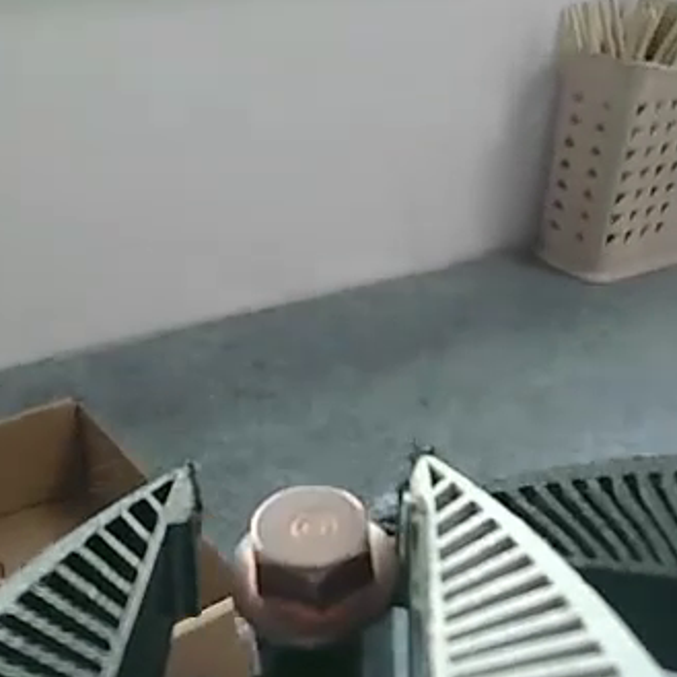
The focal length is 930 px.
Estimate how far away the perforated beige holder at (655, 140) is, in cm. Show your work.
Actual size ≈ 15.3 cm
Edges: (637, 275), (666, 67)
Size in the image = √((666 - 637)² + (275 - 67)²) = 210 px
Depth = focal length · actual size / size in the image = 930 · 15.3 / 210 = 67.8 cm
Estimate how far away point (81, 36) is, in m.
0.48
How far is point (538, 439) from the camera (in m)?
0.50
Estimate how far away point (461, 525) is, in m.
0.10
